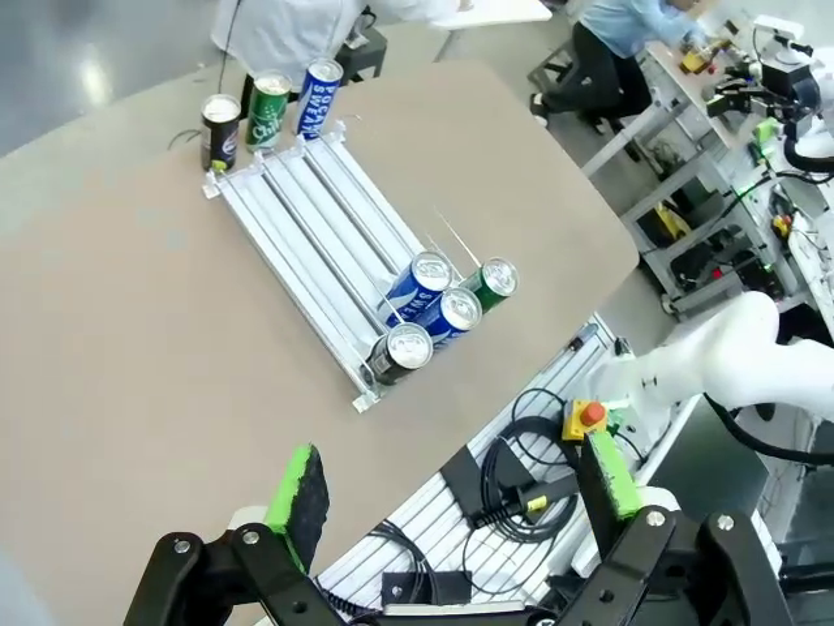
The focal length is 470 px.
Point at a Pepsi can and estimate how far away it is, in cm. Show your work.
Position in the image: (452, 313)
Opposite edges: (438, 299), (462, 333)
Size in the image = √((462 − 438)² + (333 − 299)²) = 42 px
Real size ≈ 4.6 cm
Depth = focal length × real size ÷ size in the image = 470 × 4.6 ÷ 42 = 51.5 cm
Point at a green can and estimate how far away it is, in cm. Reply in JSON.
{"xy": [270, 90], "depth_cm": 55.1}
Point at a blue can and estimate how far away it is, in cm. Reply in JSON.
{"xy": [322, 78], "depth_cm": 59.5}
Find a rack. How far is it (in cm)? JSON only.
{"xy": [326, 228], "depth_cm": 65.4}
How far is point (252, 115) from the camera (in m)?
0.588
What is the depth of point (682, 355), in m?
0.745
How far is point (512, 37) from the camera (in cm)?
269.8
